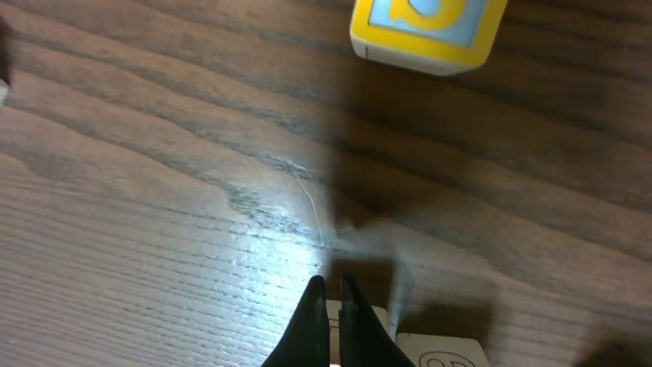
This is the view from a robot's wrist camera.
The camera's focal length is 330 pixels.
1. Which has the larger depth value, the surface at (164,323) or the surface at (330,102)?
surface at (164,323)
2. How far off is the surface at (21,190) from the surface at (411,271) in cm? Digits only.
15.2
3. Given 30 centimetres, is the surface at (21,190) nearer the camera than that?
yes
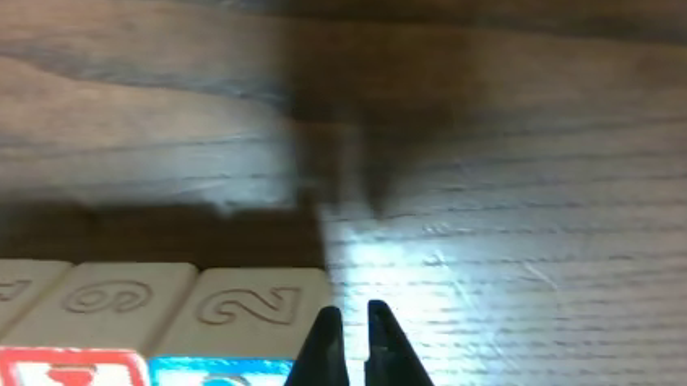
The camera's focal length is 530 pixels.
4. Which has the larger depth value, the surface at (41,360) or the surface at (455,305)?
surface at (455,305)
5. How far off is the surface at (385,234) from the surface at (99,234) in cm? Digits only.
6.6
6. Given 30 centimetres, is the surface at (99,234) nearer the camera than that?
yes
